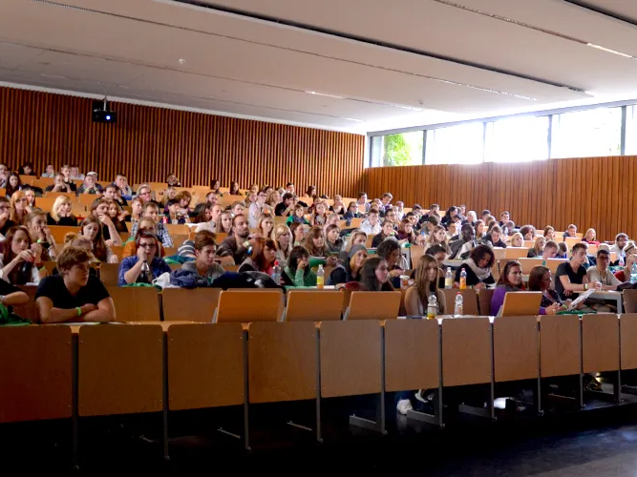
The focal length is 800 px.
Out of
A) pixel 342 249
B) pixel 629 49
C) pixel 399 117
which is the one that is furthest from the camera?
pixel 399 117

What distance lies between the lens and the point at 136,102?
16.8 m

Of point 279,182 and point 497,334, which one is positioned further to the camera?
point 279,182

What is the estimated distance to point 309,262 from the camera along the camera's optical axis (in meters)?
7.43

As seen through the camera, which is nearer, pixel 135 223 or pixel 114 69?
pixel 135 223

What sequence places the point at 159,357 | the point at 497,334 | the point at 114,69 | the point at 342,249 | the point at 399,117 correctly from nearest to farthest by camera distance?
the point at 159,357, the point at 497,334, the point at 342,249, the point at 114,69, the point at 399,117

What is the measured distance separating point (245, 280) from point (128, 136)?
1156 centimetres

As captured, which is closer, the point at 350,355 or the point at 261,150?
the point at 350,355

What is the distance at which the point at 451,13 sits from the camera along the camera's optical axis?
928 centimetres

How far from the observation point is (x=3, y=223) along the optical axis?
7453 millimetres

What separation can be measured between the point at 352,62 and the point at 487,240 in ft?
10.9

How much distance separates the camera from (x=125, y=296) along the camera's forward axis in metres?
5.36

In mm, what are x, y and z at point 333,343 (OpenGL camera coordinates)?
(94, -645, -4910)

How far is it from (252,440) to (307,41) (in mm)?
7061

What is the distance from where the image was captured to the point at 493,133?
57.0 feet

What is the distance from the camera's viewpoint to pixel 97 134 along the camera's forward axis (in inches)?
647

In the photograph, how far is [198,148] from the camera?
17.7 m

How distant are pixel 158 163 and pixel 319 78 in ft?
17.0

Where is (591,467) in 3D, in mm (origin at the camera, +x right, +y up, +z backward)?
(1662, -1398, -4832)

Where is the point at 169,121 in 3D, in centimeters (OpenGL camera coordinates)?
(-317, 250, -1727)

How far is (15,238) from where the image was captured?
18.3 feet

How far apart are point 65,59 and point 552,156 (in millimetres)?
9551

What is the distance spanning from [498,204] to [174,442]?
530 inches
